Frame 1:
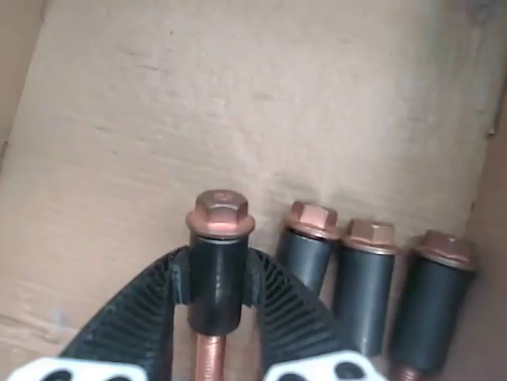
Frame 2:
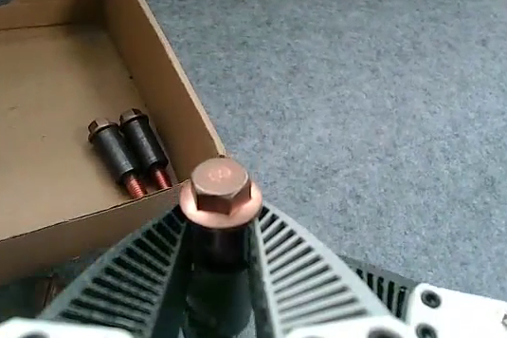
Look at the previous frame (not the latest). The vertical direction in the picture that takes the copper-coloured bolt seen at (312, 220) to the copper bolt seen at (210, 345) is down.
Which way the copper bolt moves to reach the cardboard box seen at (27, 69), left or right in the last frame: left.
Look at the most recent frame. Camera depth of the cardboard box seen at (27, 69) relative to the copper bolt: farther.
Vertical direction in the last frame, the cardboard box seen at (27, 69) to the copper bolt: down.
